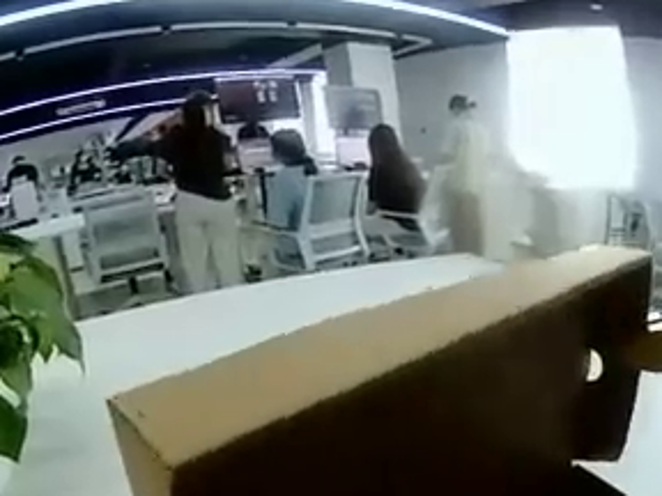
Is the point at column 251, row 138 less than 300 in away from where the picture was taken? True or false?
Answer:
True
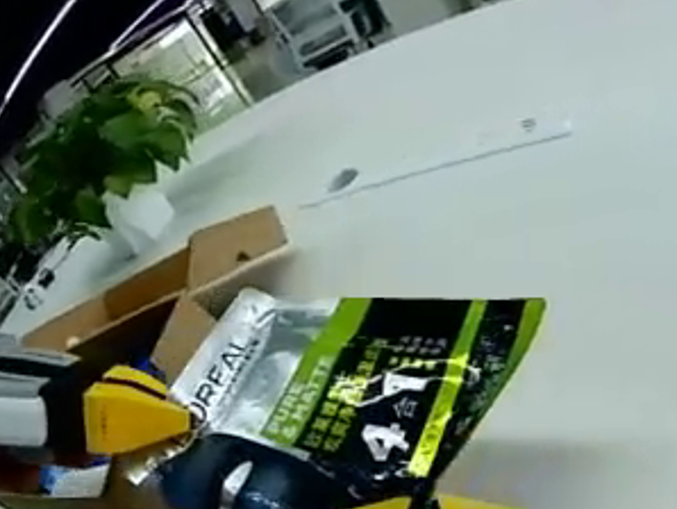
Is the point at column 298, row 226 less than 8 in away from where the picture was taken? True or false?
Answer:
False
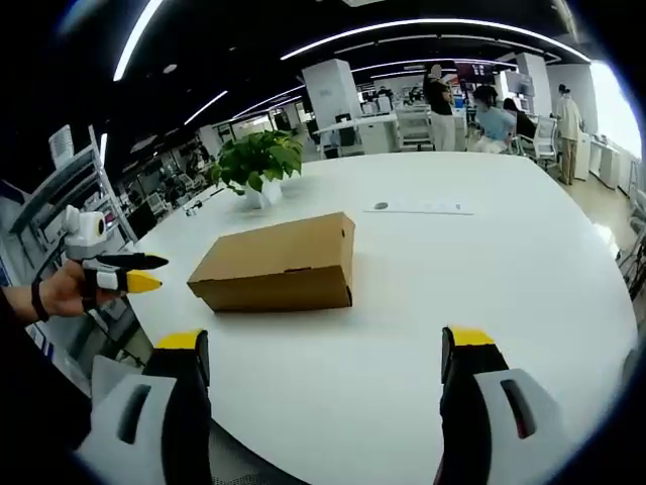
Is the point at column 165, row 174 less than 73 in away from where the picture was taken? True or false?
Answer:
False
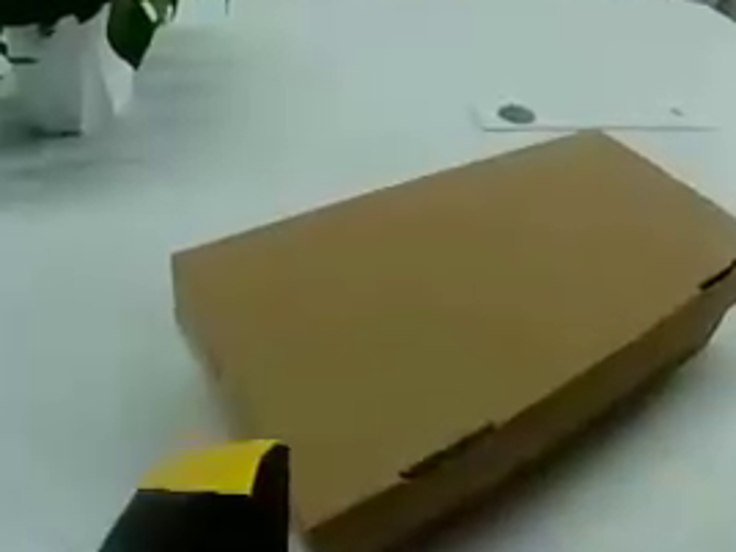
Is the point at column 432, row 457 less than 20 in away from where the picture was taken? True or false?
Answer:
True
